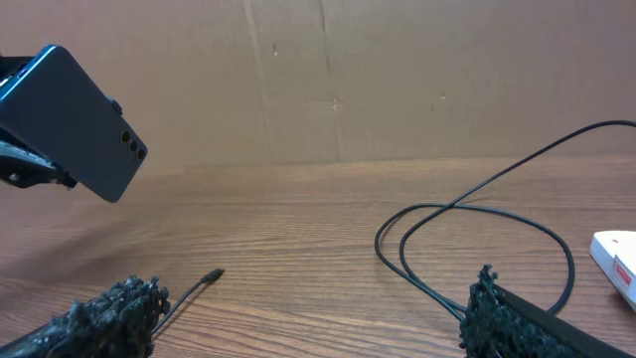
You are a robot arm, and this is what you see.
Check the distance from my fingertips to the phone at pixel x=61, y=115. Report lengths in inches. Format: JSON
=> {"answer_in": 11}
